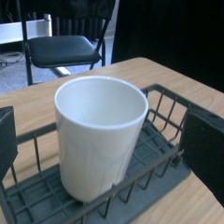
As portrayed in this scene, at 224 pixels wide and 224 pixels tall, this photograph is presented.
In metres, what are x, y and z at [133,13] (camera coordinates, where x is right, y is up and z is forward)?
(0.132, 0.646, 1.363)

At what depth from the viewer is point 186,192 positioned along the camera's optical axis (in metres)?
0.279

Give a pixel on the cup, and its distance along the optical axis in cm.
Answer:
(98, 135), 13.5 cm

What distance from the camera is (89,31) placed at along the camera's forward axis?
2.273 metres

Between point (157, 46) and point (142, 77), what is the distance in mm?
1040

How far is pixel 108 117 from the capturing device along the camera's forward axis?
19.8 centimetres

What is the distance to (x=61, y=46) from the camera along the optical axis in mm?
1110

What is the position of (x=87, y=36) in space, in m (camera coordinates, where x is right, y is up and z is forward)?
(-0.288, 0.859, 2.298)

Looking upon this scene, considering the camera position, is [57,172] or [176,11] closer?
[57,172]

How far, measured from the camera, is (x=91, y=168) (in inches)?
6.20

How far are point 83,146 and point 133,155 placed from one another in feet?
0.473

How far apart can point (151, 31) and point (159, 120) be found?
1.181m

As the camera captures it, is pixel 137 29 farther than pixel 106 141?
Yes

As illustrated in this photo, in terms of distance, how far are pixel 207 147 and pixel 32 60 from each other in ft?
3.457

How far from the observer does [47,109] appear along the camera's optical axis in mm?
375

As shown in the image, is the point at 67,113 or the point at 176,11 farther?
the point at 176,11

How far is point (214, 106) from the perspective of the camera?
46.1 centimetres

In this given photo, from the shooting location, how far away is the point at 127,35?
1449 millimetres
